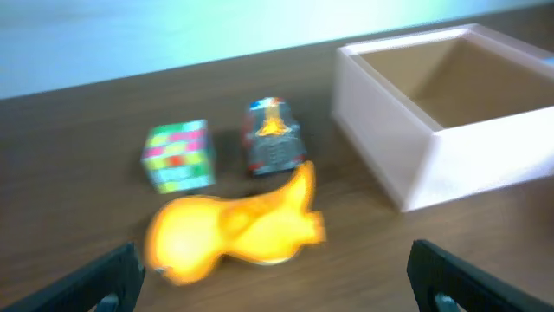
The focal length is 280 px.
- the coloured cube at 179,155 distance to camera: 290 mm
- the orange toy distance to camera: 215 mm
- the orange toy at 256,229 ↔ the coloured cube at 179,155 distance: 127 mm
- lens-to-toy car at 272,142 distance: 278 mm
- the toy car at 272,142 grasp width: 61 mm
